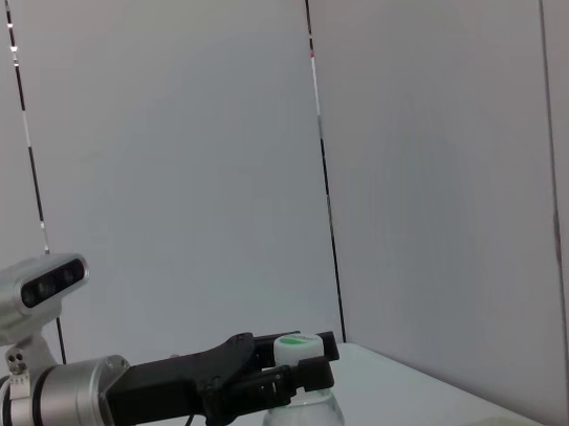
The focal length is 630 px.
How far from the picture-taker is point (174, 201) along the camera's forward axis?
0.869 m

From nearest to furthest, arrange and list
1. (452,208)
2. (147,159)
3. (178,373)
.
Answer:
(178,373) → (452,208) → (147,159)

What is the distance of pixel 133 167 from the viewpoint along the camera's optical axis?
845 mm

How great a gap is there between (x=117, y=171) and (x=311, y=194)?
28.5cm

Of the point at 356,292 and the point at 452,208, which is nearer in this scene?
the point at 452,208

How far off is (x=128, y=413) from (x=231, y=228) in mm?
525

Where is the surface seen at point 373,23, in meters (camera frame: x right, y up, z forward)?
(0.113, 0.241, 0.811)

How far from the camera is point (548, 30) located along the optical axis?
0.586m

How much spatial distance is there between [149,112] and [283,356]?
0.536 meters

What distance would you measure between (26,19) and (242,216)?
1.224ft

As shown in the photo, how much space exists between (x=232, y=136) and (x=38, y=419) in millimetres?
566

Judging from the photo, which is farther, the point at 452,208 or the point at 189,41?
the point at 189,41

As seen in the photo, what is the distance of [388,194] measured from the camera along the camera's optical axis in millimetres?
833

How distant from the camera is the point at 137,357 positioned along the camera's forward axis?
2.829 feet

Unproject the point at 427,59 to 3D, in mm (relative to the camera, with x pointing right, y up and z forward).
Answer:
(163, 177, 734)

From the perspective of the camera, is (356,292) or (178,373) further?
(356,292)

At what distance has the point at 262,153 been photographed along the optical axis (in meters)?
0.916

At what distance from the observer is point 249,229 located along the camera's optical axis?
3.001 ft

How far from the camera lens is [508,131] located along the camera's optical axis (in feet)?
2.108

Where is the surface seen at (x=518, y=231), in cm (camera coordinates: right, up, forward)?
(23.8, -1.9, 65.1)

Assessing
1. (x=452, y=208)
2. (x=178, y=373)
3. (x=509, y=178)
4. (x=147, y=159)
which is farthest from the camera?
(x=147, y=159)

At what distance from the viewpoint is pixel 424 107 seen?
74.7 centimetres

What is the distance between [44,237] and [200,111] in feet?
0.864
